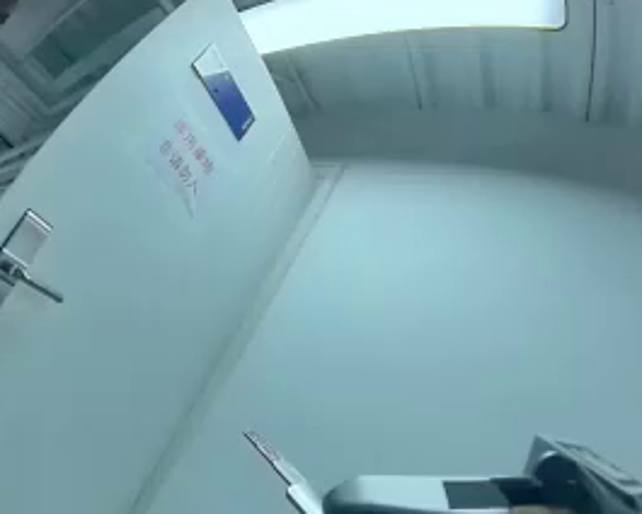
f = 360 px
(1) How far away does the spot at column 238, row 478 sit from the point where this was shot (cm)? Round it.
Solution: Looks like 97 cm.
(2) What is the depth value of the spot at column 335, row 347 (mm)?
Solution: I'd estimate 1167 mm.
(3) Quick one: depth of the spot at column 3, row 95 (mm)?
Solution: About 2715 mm from the camera.
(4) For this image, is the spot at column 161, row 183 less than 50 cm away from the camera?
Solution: no
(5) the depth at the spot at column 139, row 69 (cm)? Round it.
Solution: The spot at column 139, row 69 sits about 81 cm away.
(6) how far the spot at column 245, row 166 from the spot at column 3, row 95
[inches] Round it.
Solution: approx 136 in
